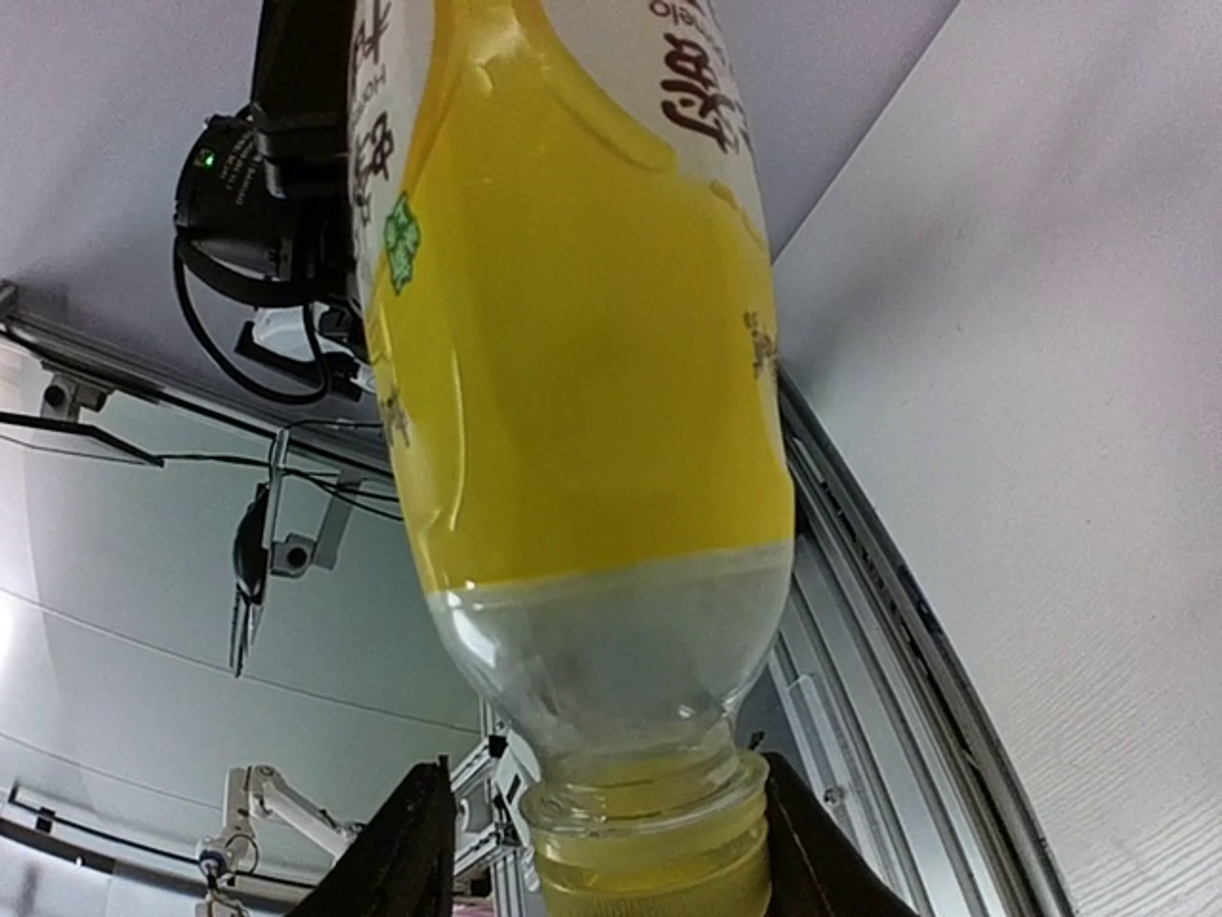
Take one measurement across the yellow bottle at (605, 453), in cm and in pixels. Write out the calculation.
Actual size: about 4.1 cm
Opposite edges: (396, 474), (780, 437)
Size in the image = sqrt((780 - 396)^2 + (474 - 437)^2) = 386 px
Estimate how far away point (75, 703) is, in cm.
155.3
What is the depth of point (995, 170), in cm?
38.2
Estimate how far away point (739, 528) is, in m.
0.062
